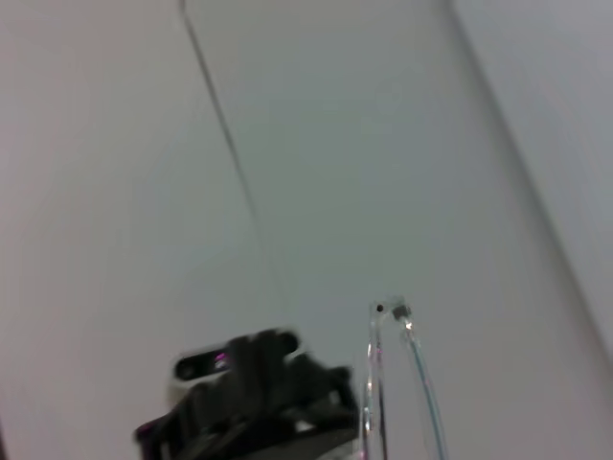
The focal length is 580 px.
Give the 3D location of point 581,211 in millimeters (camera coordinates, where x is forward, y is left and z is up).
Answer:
(711, -327, 25)

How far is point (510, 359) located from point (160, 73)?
59.7 cm

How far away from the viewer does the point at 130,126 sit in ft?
2.563

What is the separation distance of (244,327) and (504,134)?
432 mm

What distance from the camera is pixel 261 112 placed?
78.6 cm

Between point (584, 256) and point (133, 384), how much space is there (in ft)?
1.930

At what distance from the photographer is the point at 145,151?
77.6 cm

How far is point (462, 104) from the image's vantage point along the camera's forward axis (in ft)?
2.605

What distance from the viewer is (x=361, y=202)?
77.2 centimetres

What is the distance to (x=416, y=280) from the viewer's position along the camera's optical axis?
758mm

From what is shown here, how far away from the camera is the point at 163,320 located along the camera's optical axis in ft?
2.447

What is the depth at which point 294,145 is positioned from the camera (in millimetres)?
781

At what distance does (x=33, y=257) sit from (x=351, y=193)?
0.423 meters

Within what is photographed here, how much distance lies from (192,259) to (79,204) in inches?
6.55

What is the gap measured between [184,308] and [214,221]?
118mm

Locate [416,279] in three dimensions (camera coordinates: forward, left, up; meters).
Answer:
(0.758, -0.135, -0.063)

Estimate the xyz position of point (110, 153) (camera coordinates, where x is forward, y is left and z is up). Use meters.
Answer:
(0.775, 0.269, 0.103)

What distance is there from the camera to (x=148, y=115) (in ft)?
2.571
